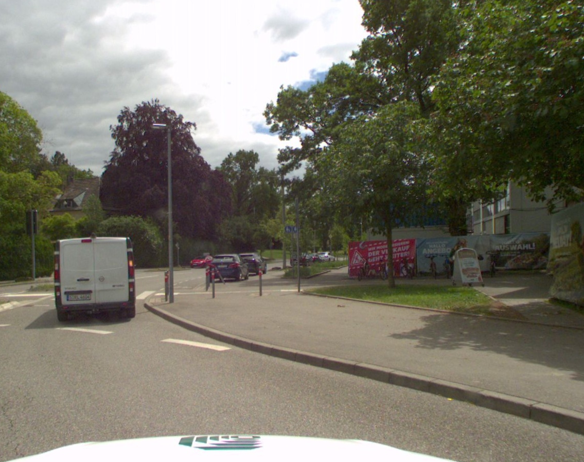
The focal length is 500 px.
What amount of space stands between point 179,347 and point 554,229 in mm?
8919

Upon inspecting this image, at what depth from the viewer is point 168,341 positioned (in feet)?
27.2

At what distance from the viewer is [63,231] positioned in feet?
171

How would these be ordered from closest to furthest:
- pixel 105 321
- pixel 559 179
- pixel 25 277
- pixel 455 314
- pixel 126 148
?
pixel 455 314 → pixel 105 321 → pixel 559 179 → pixel 25 277 → pixel 126 148

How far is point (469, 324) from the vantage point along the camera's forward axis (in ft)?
29.3

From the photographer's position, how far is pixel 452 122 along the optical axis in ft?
34.6

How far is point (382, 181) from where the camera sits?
16.8m

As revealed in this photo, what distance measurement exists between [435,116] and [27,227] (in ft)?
94.4

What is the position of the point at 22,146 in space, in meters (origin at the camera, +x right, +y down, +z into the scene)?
(-18.83, -5.85, 32.23)

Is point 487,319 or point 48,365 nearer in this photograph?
point 48,365

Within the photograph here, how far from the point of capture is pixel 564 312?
32.0ft

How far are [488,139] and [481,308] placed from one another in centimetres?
340

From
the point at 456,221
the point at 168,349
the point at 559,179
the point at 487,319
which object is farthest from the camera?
the point at 456,221

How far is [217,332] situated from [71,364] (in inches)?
105

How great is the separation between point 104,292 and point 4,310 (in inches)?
199

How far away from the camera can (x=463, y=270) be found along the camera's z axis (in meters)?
19.2

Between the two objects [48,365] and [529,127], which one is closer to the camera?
[48,365]

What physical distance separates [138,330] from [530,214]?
32921 millimetres

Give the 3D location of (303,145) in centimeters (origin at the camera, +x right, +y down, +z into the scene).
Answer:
(42, -505, 3077)

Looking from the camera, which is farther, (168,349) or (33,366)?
(168,349)

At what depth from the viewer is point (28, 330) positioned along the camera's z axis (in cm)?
964

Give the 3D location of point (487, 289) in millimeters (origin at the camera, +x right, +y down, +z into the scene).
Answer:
(5974, 1873, 17071)

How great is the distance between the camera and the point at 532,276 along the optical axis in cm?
2351
